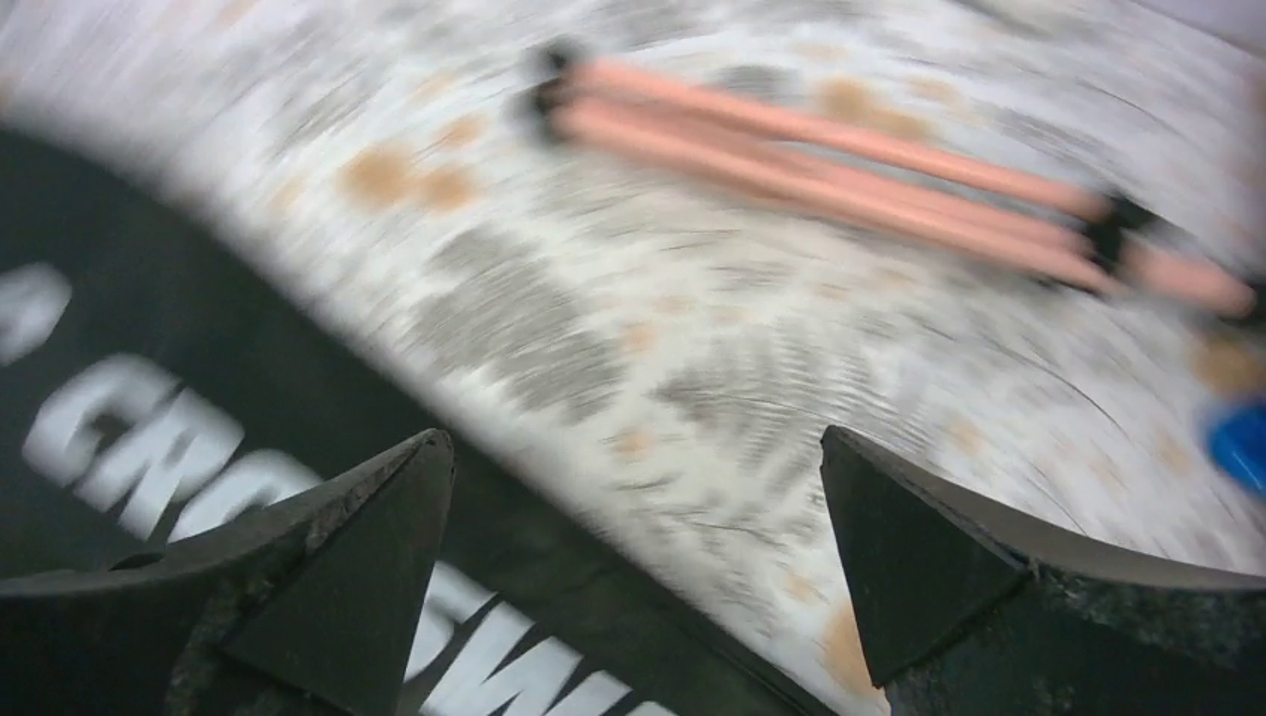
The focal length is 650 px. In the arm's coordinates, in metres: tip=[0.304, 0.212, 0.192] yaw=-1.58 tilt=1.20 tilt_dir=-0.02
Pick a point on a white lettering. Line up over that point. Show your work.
White lettering: at (33, 284)
Spot straight below the gripper: (632, 517)
Error right in the picture ≈ -0.310 m
Error up in the picture ≈ 0.117 m
Picture right, in the arm's axes = (cos(yaw), sin(yaw)) = (cos(-1.58), sin(-1.58)) = (-0.009, -1.000)
Picture up, in the arm's axes = (-sin(yaw), cos(yaw)) = (1.000, -0.009)
Move = error right × picture right + error up × picture up = -0.310 × (-0.009, -1.000) + 0.117 × (1.000, -0.009) = (0.120, 0.309) m
Target = tip + move = (0.304, 0.212) + (0.120, 0.309) = (0.424, 0.521) m
Distance to move = √(0.120² + 0.309²) = 0.331 m
Lined up before moving (within 0.02 m)? 0.331 ≥ 0.02, so no
